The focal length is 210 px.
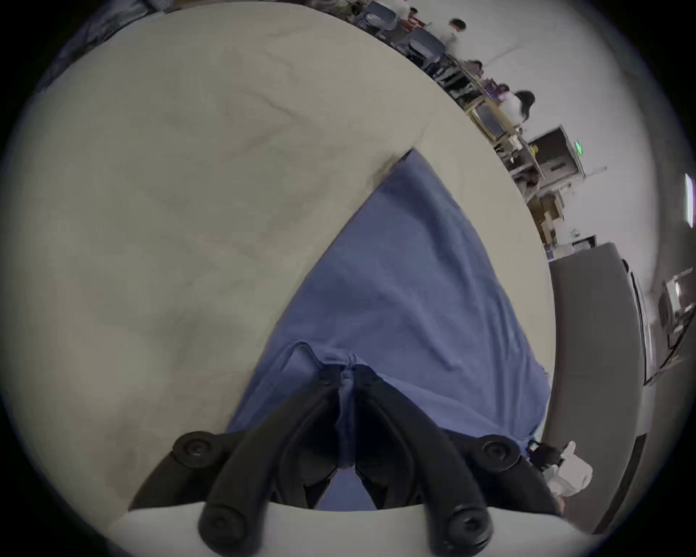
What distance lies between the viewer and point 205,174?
0.11 meters

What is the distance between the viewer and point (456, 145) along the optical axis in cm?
32.9

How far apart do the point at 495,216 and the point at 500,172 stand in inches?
16.34

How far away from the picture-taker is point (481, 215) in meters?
0.29

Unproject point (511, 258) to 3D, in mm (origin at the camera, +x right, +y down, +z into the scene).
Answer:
(334, -42, 335)

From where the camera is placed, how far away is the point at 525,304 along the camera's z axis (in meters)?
0.34

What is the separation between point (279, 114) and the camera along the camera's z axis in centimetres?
14.2

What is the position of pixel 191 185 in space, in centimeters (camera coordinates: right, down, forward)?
(-10.7, -6.4, 10.4)

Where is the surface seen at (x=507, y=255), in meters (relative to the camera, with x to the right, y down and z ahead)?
(0.310, -0.046, 0.322)

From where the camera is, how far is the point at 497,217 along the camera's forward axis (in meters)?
0.34

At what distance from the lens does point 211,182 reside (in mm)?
112

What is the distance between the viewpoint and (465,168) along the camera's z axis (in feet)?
1.03

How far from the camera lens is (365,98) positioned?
20.5cm

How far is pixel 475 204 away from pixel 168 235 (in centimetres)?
38.3
